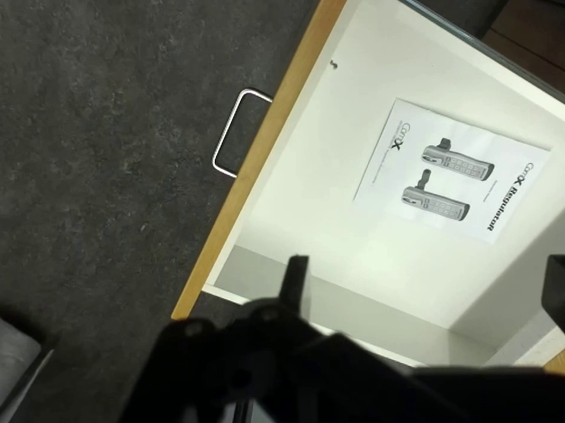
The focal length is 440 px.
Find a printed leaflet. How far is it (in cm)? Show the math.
Pixel: (452, 172)
Edges: (372, 152), (517, 203)
Apparent size = √((517 − 372)² + (203 − 152)²) = 154 px
True size ≈ 19.6 cm
Distance = focal length × true size ÷ apparent size = 440 × 19.6 ÷ 154 = 56.0 cm
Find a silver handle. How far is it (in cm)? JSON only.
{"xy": [224, 135], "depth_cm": 125.1}
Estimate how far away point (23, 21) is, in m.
1.13
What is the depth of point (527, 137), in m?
0.49
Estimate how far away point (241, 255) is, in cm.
57.9
